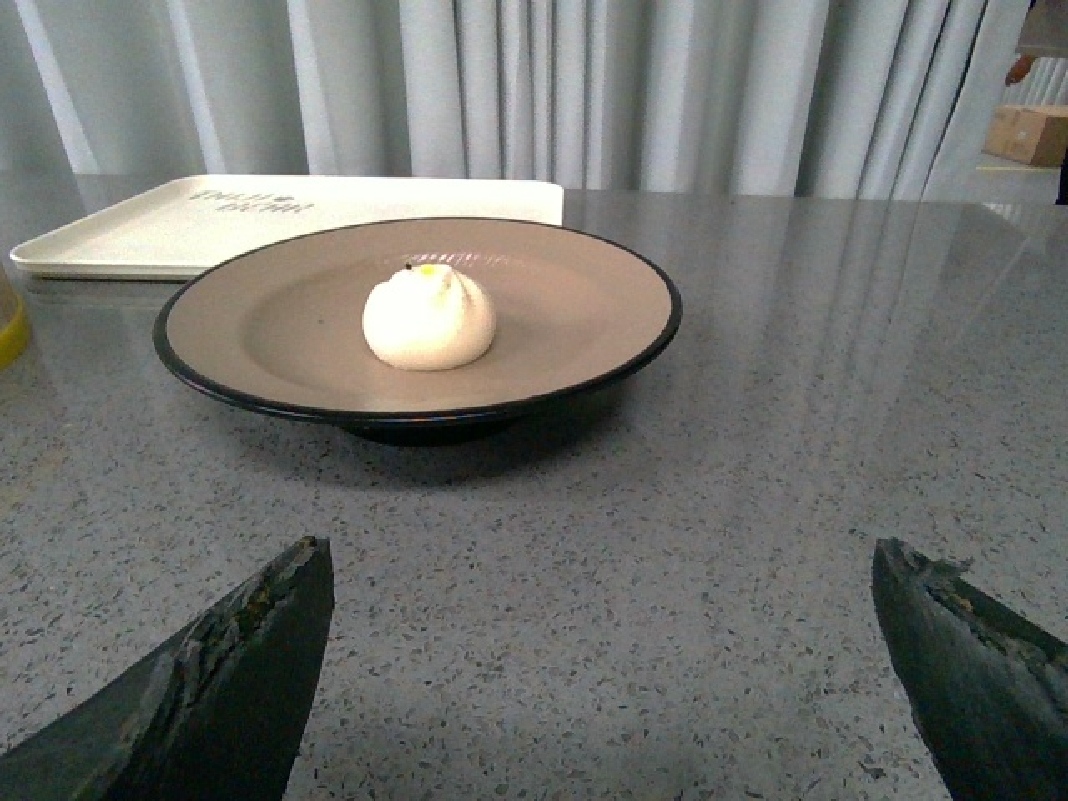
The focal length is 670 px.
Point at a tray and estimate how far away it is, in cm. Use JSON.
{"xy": [191, 224], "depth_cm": 55.8}
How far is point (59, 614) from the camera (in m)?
0.200
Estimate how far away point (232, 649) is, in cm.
7.4
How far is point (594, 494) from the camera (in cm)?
25.2
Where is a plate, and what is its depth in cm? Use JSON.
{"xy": [261, 334], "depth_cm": 30.2}
